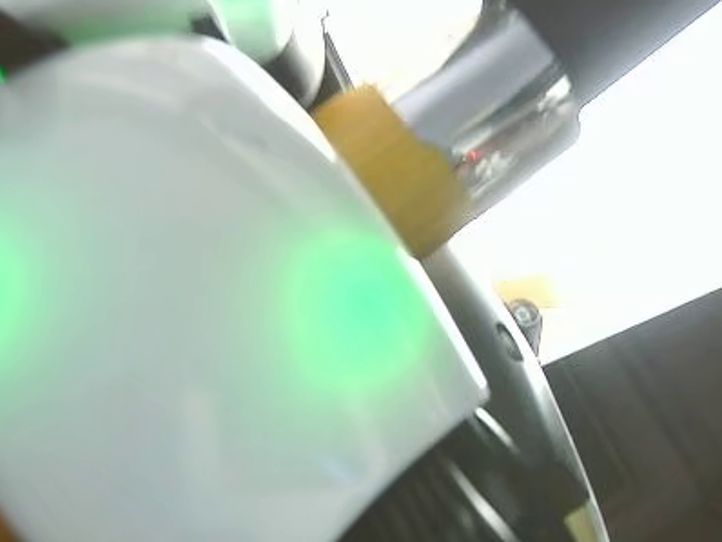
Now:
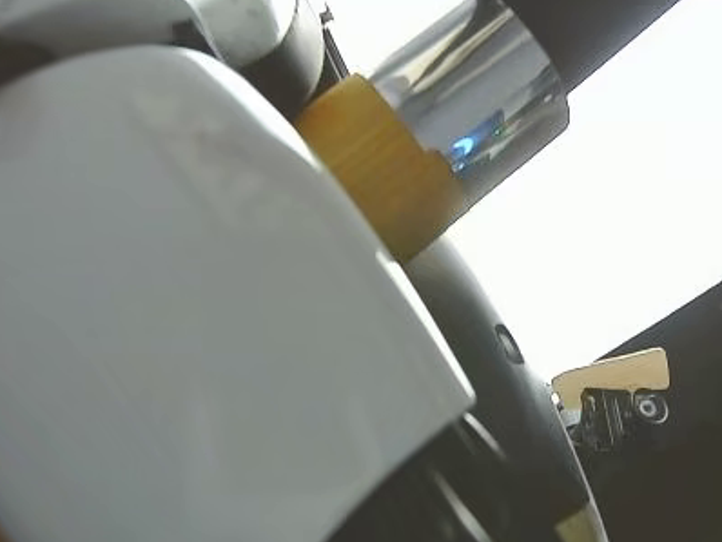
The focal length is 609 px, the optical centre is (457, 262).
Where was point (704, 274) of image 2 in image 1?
[714, 269]
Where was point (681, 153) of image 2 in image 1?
[657, 132]
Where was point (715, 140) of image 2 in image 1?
[695, 124]
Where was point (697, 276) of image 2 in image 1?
[705, 270]
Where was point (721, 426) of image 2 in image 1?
out of view
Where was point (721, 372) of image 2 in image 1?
out of view
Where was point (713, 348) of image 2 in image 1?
out of view
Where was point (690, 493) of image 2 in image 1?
out of view
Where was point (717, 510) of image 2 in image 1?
out of view
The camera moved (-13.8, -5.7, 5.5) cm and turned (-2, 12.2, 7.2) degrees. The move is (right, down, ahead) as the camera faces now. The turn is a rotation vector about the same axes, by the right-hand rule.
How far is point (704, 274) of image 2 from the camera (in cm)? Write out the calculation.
Match in image 1: (714, 269)
Lens distortion: small
With the camera's turn undone = (714, 269) rotated by (2, -12.2, -7.2) degrees = (570, 225)
Parallax in x = 570 − 704 = -134 px
Pixels from centre = 570 − 457 = 113 px
Depth = (focal length × move right − pixels from centre × move ahead) ÷ parallax = (609 × (-13.8) − 113 × 5.5) ÷ (-134) = (-8404.2 − 621.5) ÷ (-134) = -9025.7 ÷ (-134) = 67.4 cm
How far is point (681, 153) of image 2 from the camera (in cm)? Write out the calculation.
Match in image 1: (657, 132)
Lens distortion: small
With the camera's turn undone = (657, 132) rotated by (2, -12.2, -7.2) degrees = (504, 100)
Parallax in x = 504 − 681 = -177 px
Pixels from centre = 504 − 457 = 47 px
Depth = (focal length × move right − pixels from centre × move ahead) ÷ parallax = (609 × (-13.8) − 47 × 5.5) ÷ (-177) = (-8404.2 − 258.5) ÷ (-177) = -8662.7 ÷ (-177) = 48.9 cm
